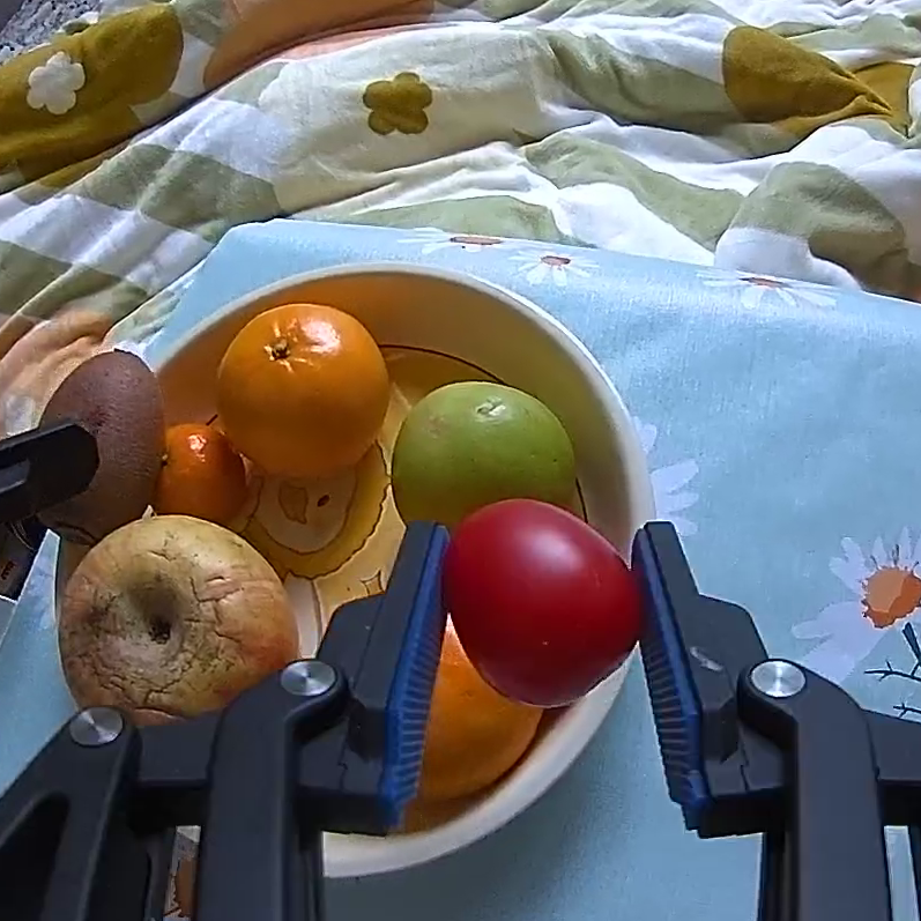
Input: If a vertical line is drawn on the image halfway between the small orange at [304, 383] and the red tomato at [542, 601], is the small orange at [304, 383] to its left or right?
Output: Left.
Input: If the image is split into two equal columns numbered 0 and 1 from the right, which holds the small orange at [304, 383], column 0 or column 1?
Output: Column 1.
Input: If the photo is cropped starting at the upper edge, would the red tomato at [542, 601] be removed before the green apple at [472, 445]?
Output: No.
